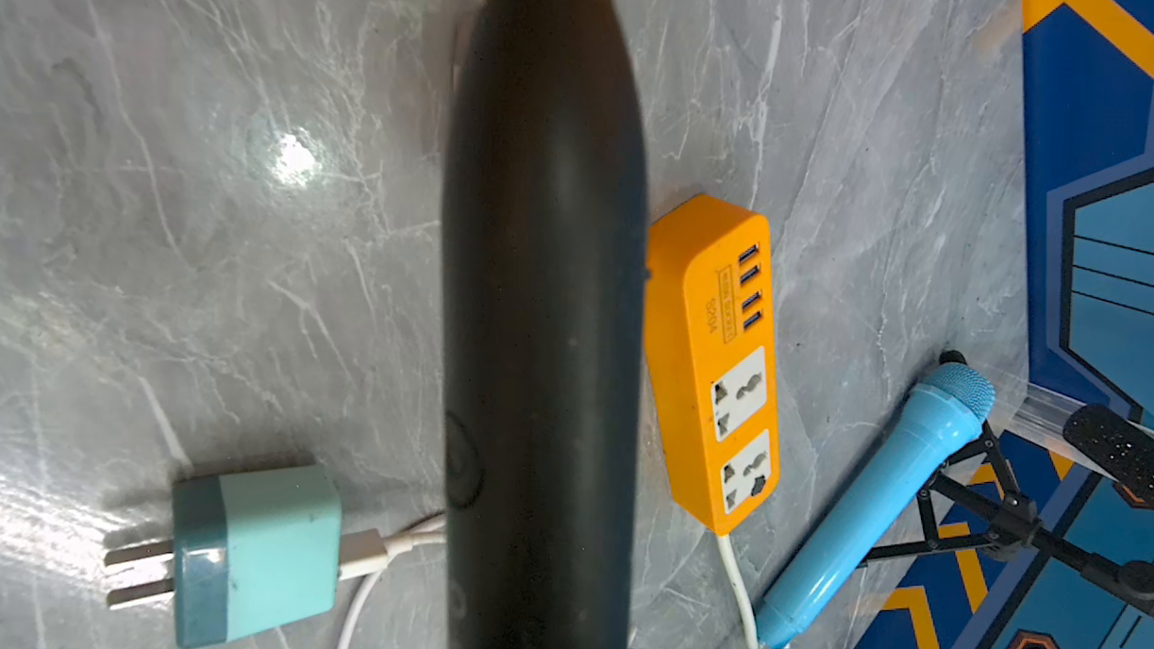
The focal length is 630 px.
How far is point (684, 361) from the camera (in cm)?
26.6
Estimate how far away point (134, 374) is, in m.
0.17
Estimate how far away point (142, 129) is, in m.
0.15
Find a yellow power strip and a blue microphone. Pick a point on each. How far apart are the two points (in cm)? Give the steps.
Yellow power strip: pixel (708, 334), depth ≈ 25.9 cm
Blue microphone: pixel (947, 408), depth ≈ 44.4 cm
Offset in the image plane ≈ 22.2 cm
Depth offset = 44.4 - 25.9 = 18.5 cm
Distance = √(offset in the image plane² + depth offset²) = √(22.2² + 18.5²) = 28.9 cm
